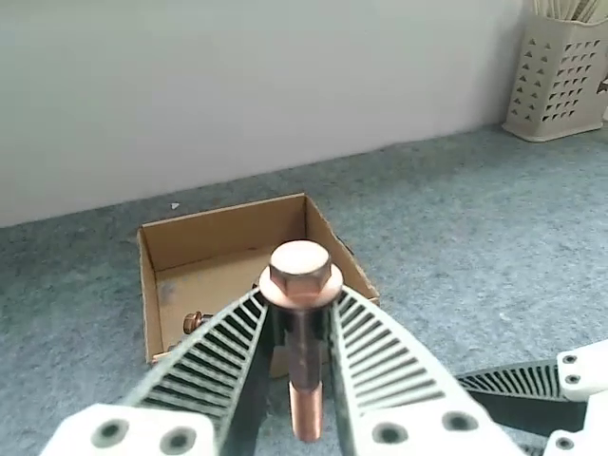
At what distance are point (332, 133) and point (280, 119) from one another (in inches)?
3.00

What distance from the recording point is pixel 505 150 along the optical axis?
0.59 meters

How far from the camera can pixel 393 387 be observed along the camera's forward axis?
86mm

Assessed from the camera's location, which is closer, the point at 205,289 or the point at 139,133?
the point at 205,289

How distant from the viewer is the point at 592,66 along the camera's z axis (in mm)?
563

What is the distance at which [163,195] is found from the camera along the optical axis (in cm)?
50.0

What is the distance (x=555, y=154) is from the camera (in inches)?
23.12

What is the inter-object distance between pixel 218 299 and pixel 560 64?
1.668ft

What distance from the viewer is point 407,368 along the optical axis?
0.296ft

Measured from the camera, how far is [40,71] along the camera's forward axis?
1.281 ft

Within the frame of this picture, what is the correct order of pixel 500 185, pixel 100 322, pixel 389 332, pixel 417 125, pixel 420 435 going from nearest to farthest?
pixel 420 435 → pixel 389 332 → pixel 100 322 → pixel 500 185 → pixel 417 125

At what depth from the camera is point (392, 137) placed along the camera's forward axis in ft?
1.94

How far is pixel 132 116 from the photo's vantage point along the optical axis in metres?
0.44

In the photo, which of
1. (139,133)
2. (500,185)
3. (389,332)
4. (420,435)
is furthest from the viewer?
(500,185)

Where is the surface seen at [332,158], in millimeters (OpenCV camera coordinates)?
(38, -94, 572)

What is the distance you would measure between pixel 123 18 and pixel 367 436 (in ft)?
1.41

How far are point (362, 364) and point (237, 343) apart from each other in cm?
3.1

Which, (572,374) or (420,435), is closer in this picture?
(420,435)

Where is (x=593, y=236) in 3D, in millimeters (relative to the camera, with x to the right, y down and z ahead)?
(294, 8, 437)

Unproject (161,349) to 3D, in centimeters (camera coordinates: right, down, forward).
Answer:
(-10.2, 8.6, 30.6)

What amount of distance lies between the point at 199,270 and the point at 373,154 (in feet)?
1.01

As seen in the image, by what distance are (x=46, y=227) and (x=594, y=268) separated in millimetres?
542

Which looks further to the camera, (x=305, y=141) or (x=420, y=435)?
(x=305, y=141)
